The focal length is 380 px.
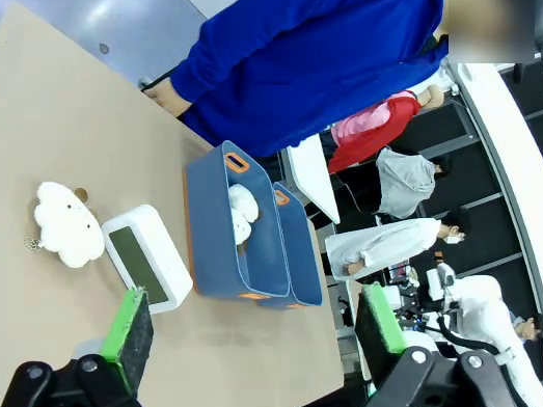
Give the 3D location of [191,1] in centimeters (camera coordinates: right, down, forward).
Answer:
(-72.0, -185.0, 306.1)

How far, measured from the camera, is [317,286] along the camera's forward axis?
0.912 meters

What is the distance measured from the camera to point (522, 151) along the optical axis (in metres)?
4.145

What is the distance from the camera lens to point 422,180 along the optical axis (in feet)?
11.108

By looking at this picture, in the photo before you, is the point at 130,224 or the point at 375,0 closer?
the point at 130,224

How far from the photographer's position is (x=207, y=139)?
3.000 feet

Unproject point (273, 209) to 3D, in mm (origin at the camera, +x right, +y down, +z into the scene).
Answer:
(4, 12, 795)

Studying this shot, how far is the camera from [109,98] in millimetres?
546

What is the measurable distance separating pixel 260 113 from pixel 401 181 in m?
2.832

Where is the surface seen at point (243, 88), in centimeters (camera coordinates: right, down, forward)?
(-6.0, -24.9, 79.2)

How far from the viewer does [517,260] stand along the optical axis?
398.1 cm

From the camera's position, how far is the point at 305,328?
3.272 feet

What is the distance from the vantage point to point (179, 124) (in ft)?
2.358

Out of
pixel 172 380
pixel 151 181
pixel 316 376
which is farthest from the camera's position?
pixel 316 376

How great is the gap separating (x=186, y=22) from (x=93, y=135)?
2768 mm

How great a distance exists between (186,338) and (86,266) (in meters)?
0.206

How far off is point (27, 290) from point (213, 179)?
365 millimetres

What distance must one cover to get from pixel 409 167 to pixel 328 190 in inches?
72.89

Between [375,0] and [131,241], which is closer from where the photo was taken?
[131,241]

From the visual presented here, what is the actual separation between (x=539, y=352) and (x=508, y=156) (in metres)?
2.499

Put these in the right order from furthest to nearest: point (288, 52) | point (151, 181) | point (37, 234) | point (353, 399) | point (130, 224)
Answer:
point (353, 399)
point (288, 52)
point (151, 181)
point (130, 224)
point (37, 234)

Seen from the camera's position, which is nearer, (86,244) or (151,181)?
(86,244)

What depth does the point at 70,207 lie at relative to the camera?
38.1cm
